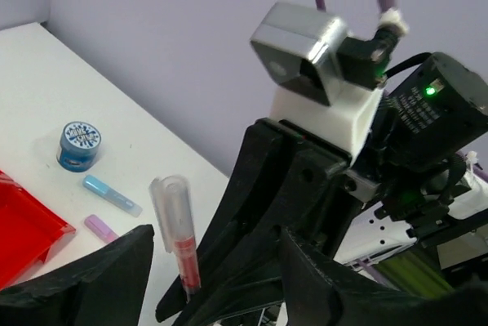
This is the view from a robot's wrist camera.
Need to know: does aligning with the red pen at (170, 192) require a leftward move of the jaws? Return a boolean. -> True
